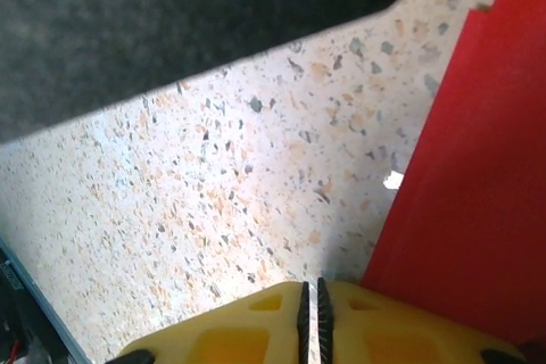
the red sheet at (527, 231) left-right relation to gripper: right
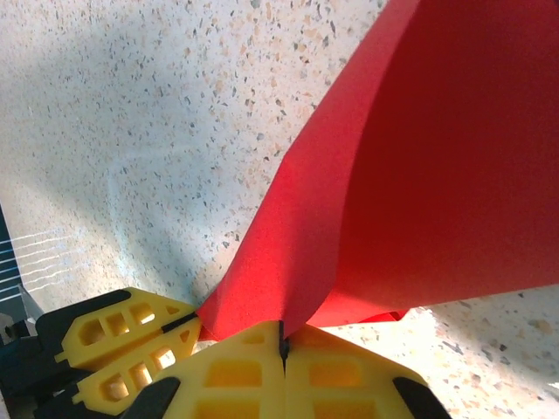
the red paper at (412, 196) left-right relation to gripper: right
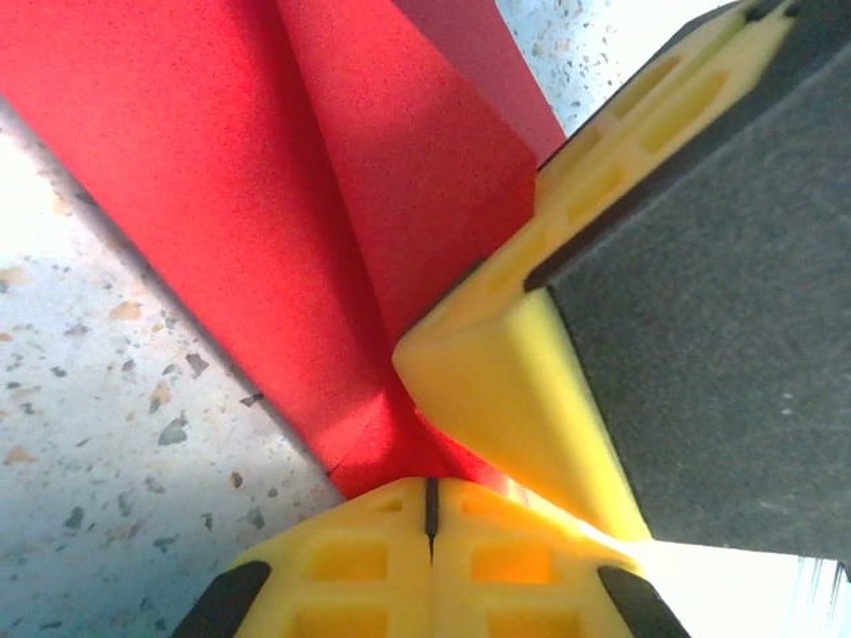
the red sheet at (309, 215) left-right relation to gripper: left
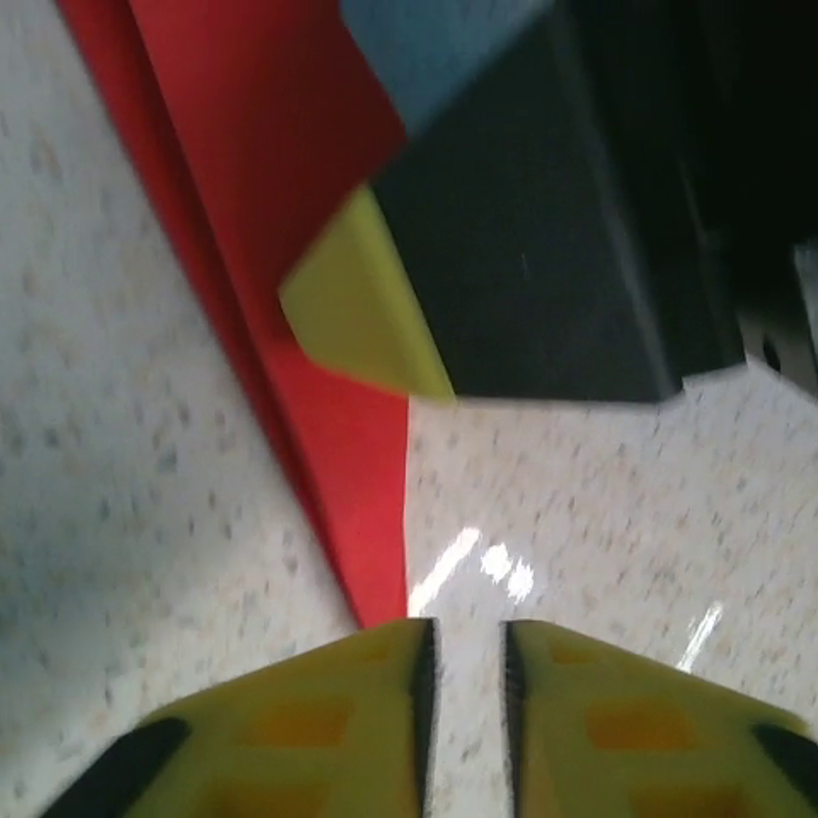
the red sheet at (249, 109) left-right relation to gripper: left
